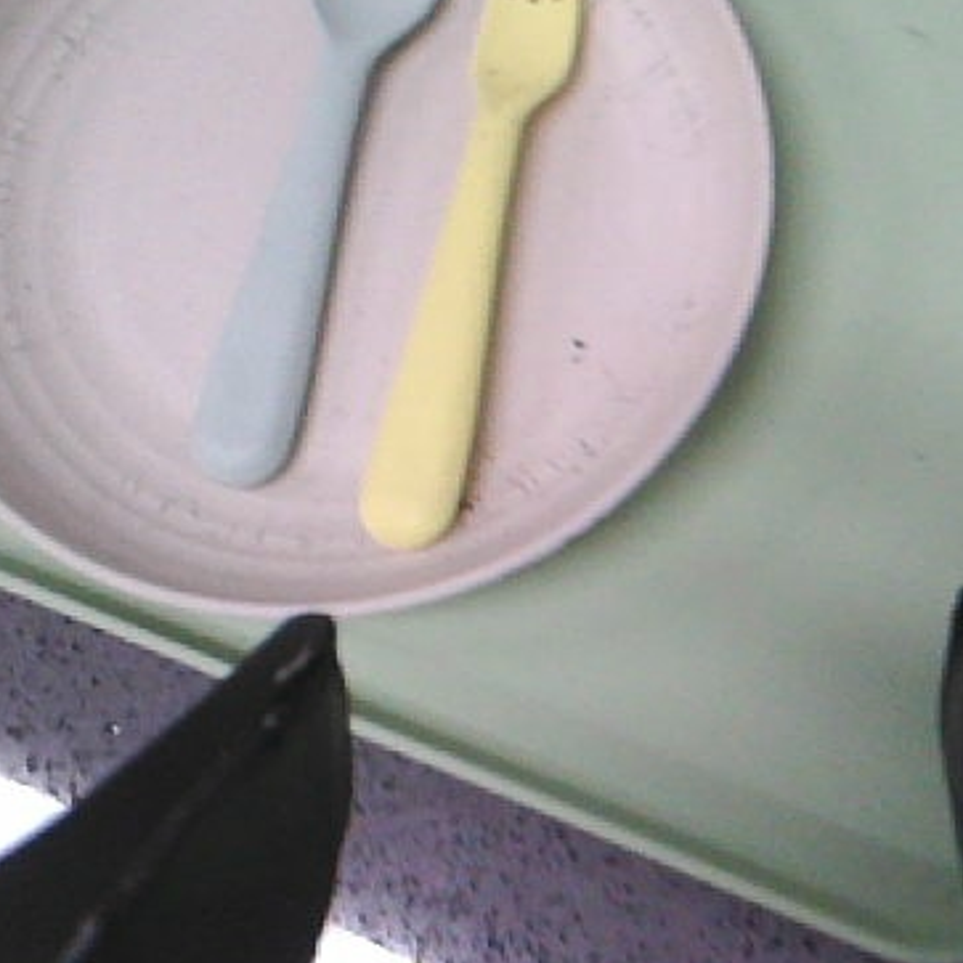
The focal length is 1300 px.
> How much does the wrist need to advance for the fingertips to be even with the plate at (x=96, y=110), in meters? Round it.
roughly 0.22 m
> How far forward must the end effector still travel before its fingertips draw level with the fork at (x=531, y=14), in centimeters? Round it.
roughly 23 cm
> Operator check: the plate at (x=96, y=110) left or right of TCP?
left
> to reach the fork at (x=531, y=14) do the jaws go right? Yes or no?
no
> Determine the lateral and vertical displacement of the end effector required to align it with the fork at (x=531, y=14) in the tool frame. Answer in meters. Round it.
left: 0.03 m, up: 0.03 m
